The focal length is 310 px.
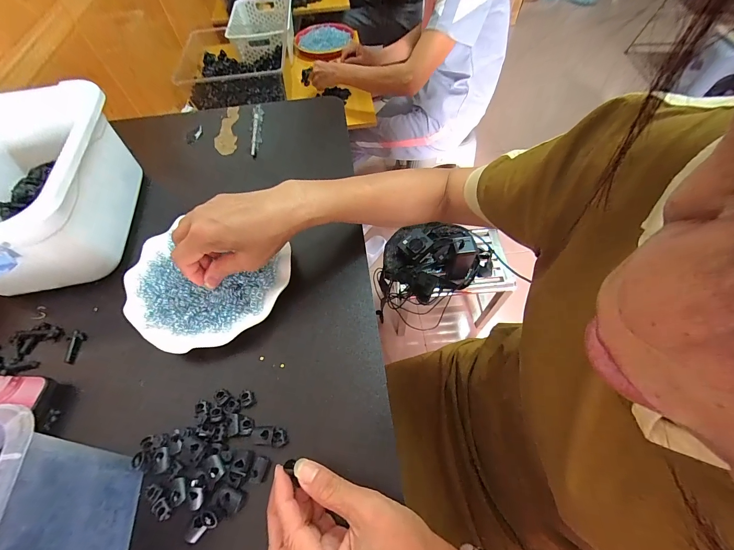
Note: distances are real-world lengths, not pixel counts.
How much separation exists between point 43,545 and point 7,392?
7.70 inches

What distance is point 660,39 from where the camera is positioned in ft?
5.469

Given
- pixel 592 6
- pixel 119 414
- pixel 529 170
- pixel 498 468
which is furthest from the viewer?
pixel 592 6

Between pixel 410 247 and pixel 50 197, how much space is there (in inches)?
26.46

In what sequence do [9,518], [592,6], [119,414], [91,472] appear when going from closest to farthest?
[9,518] → [91,472] → [119,414] → [592,6]

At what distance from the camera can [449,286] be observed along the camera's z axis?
32.45 inches

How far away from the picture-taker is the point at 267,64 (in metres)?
0.941

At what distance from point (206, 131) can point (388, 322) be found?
756mm

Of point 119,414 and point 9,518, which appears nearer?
point 9,518

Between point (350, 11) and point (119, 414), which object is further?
point (350, 11)

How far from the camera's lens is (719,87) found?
1.291m

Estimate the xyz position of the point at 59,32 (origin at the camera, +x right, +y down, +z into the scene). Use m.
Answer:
(-0.552, -0.436, 0.556)

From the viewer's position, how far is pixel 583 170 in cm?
23.6

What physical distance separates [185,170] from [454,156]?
900 mm

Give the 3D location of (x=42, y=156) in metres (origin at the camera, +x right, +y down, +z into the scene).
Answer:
(-0.446, -0.163, 0.424)

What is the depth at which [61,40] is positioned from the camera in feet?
1.851

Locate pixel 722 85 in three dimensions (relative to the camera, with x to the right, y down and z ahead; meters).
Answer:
(1.479, -0.788, 1.286)

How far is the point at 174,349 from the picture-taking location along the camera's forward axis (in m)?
0.314

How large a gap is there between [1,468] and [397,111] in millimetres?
1160

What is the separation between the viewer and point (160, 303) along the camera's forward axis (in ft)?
1.090

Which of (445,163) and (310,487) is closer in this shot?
(310,487)

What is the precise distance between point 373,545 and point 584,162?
0.311 metres

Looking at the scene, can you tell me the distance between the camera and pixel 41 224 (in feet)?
0.993
